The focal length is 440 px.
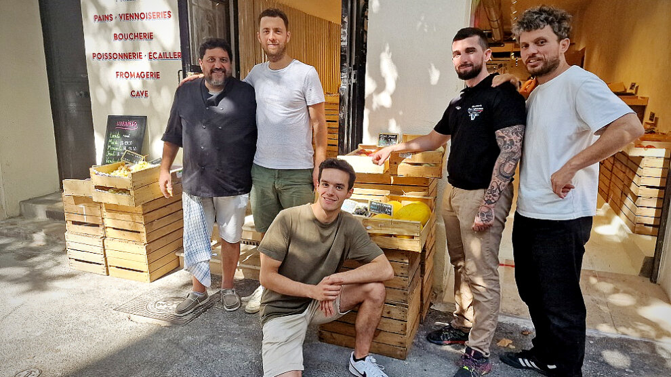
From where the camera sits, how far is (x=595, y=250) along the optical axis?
5.18m

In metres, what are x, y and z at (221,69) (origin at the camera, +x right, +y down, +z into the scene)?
(-0.93, -0.98, 3.63)

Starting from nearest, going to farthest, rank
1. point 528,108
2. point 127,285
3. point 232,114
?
point 528,108, point 232,114, point 127,285

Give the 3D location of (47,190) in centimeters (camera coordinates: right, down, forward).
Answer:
(-453, 3, 693)

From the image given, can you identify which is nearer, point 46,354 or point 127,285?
point 46,354

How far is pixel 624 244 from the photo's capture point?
5.20 meters

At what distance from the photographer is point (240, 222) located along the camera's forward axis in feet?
12.9

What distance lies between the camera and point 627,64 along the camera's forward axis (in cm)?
755

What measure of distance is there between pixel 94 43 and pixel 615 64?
29.3 feet

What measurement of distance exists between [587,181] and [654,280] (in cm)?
259

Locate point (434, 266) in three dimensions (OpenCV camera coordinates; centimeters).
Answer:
(97, 76, 434)

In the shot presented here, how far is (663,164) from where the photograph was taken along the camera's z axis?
192 inches

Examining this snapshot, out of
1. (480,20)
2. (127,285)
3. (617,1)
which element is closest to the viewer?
(127,285)

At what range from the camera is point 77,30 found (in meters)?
6.57

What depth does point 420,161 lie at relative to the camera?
3.47 metres

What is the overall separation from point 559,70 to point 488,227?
105cm

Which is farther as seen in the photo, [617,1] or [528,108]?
[617,1]

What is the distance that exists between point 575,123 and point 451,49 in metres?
1.73

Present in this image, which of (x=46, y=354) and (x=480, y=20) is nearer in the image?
(x=46, y=354)

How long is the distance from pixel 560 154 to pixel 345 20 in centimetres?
301

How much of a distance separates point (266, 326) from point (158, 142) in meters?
3.59

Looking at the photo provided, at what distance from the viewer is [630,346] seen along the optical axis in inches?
134

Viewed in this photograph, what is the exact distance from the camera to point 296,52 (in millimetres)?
9727
